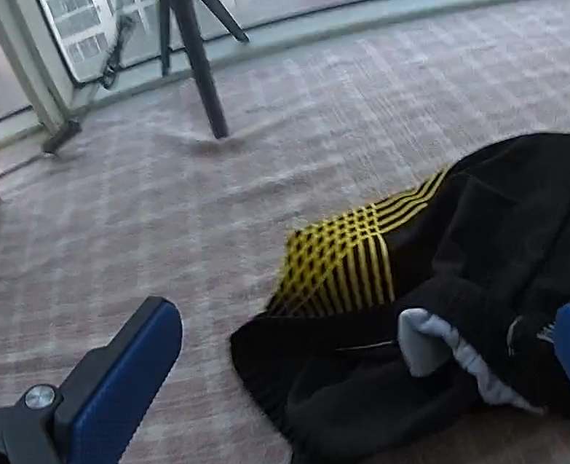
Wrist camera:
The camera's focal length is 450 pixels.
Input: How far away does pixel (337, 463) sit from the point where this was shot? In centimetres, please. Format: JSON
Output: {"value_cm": 19.0}
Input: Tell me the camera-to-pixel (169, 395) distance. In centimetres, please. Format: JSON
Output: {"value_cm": 28.6}
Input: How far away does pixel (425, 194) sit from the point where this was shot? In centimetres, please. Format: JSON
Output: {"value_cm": 32.8}
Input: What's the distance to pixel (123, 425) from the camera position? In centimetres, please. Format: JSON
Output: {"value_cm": 8.9}
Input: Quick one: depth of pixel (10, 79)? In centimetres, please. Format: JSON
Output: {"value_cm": 52.4}
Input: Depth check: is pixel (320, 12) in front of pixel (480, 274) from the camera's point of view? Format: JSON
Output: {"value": false}
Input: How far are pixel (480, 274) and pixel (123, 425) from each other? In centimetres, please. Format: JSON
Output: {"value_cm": 20.8}
